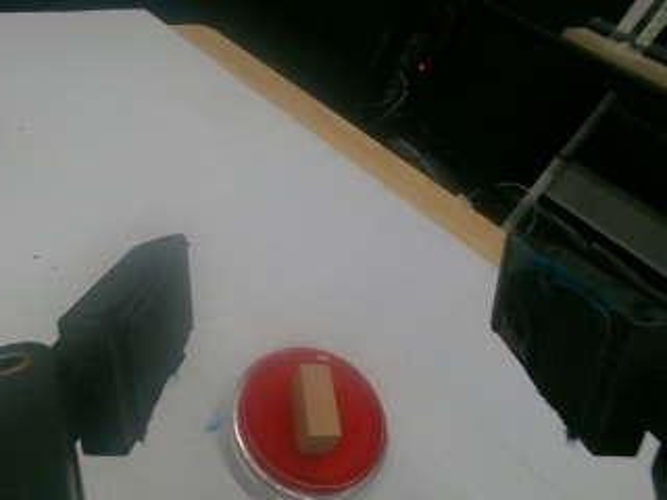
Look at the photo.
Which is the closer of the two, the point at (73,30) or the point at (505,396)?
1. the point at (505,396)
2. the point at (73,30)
1. the point at (505,396)
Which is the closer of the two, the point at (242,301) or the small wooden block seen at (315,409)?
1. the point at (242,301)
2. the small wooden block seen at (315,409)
2. the small wooden block seen at (315,409)
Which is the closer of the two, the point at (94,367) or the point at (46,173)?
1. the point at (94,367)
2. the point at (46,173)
1. the point at (94,367)
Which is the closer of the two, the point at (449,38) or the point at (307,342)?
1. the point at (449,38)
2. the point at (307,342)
2. the point at (307,342)
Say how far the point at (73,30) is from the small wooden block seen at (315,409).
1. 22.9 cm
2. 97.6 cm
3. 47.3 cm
3. 47.3 cm
